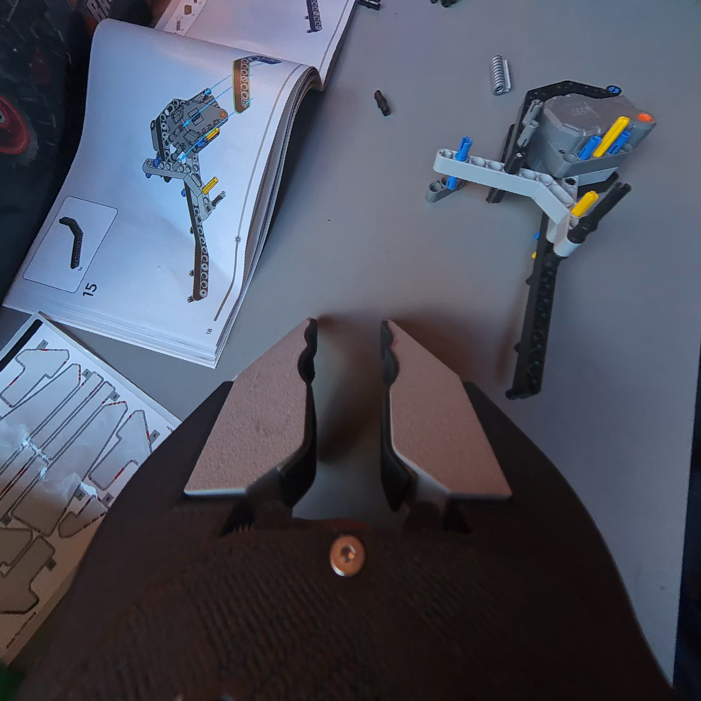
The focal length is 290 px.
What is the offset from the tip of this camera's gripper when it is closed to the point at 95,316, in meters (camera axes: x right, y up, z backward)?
(-0.137, 0.003, -0.006)

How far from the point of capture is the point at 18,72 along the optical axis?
0.485 ft

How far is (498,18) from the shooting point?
0.677 ft

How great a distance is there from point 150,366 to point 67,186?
0.126 meters

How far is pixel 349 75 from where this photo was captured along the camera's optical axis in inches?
7.74

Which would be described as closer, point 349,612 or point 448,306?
point 349,612

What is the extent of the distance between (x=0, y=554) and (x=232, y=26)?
336mm

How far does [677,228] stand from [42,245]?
0.360 m

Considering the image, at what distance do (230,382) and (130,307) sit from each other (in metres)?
0.110

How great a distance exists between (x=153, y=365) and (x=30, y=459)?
0.070m

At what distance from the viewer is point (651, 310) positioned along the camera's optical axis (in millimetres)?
156

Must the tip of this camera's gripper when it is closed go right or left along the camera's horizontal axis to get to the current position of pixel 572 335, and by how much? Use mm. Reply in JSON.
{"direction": "right", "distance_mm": 116}

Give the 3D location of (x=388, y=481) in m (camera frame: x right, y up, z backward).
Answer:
(0.010, -0.034, -0.077)

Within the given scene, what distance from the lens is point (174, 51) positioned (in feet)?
0.547

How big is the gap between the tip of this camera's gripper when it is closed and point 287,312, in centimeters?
3.5

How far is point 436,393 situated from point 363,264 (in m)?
0.099

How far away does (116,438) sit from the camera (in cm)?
14.4

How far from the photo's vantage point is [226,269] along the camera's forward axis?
0.159 metres

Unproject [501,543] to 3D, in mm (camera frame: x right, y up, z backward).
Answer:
(28, -36, -55)

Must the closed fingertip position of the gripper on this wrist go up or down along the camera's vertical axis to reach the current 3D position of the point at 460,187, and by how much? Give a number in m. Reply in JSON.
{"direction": "up", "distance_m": 0.081}

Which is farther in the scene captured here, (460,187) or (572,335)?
(460,187)

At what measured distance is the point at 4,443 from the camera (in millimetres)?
144

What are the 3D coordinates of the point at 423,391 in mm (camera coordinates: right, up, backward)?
(22, -12, -90)

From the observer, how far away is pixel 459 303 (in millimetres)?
159

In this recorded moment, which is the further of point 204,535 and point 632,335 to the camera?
point 632,335
